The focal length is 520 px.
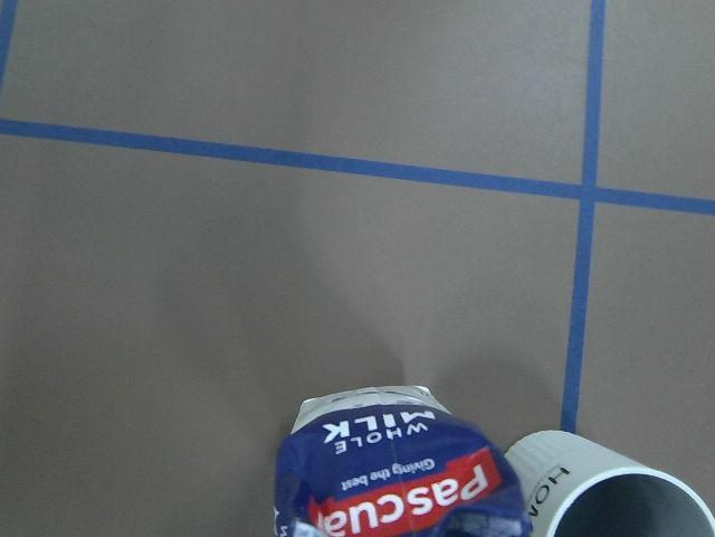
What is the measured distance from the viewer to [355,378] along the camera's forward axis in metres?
0.327

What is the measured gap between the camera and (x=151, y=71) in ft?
1.112

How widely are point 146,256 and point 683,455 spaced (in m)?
0.363

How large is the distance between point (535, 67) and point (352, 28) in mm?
124

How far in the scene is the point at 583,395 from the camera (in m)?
0.330

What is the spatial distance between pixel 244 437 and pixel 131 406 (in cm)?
7.3

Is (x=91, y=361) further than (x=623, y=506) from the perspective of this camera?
Yes

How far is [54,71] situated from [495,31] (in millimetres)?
292

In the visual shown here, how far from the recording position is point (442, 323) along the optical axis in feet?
1.087

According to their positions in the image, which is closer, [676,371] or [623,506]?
[623,506]

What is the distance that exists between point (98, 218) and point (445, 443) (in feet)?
0.862

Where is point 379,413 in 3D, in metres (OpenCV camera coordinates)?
(0.008, 0.054, 0.198)

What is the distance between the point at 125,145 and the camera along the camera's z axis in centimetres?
33.4

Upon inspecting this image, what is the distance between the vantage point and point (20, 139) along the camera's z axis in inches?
13.13

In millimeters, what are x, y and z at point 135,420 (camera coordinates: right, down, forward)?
(-138, 92, 322)

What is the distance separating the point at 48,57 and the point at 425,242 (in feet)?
0.898

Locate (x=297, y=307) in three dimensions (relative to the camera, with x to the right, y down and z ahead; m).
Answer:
(-0.038, 0.022, 0.329)

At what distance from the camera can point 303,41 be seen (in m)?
0.343

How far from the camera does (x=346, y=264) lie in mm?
332

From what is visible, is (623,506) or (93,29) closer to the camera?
(623,506)

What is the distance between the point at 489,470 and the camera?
17.7 centimetres
